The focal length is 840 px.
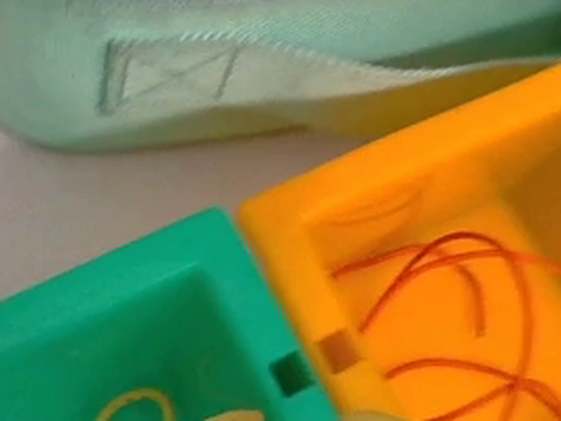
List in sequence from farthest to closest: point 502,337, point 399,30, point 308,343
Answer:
point 502,337 → point 399,30 → point 308,343

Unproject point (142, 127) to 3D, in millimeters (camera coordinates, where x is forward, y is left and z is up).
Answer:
(228, 38, 23)

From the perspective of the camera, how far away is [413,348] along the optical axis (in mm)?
237

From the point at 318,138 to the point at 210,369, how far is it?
10.7cm

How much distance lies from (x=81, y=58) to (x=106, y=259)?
0.063 metres

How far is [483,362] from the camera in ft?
0.788

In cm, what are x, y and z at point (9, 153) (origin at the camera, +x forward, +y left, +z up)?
(23.6, 7.7, 1.6)

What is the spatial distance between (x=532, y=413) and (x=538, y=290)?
3.7cm

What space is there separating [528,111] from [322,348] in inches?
2.96

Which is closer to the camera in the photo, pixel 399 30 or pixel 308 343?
pixel 308 343

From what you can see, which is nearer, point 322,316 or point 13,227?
point 322,316

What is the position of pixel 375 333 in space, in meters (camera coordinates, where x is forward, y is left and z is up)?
(0.236, -0.027, -0.034)

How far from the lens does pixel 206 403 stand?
187 millimetres

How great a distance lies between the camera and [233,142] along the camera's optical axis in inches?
9.99

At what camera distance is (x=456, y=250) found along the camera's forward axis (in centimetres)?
25.2

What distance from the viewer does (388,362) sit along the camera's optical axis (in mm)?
234

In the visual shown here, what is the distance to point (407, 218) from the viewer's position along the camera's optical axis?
0.690ft

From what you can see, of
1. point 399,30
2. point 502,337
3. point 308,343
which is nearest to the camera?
point 308,343

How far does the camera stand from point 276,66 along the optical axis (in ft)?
0.678

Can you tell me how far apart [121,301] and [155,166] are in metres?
0.101

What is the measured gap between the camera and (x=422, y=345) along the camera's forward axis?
23.8 centimetres

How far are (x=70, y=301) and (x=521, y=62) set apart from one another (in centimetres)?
13.3

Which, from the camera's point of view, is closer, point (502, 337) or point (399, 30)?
point (399, 30)
